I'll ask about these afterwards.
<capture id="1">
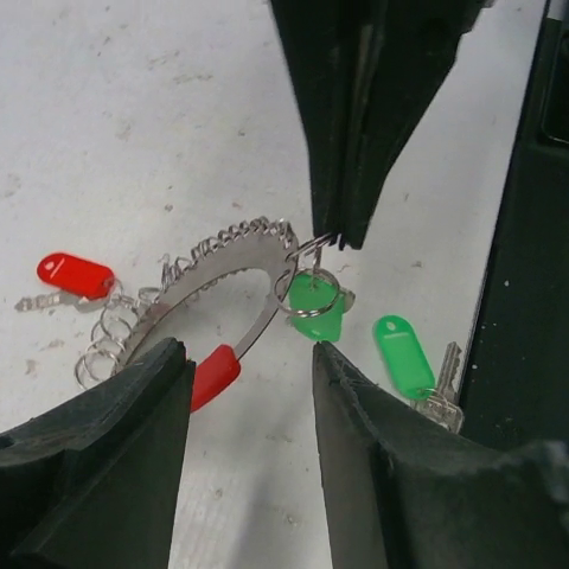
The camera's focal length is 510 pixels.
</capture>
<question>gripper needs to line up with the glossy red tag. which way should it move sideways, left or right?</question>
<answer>left</answer>
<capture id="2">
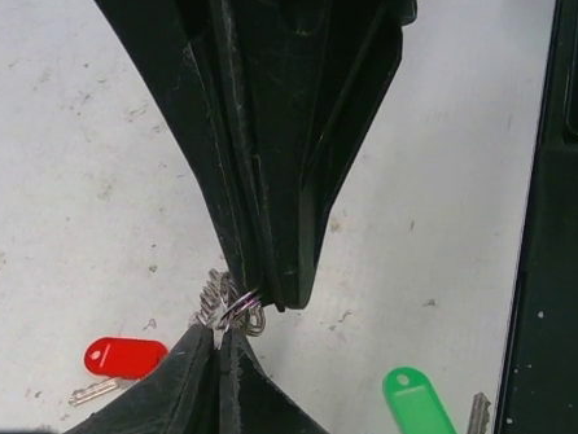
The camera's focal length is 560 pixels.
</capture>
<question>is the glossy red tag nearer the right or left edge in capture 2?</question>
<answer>left</answer>
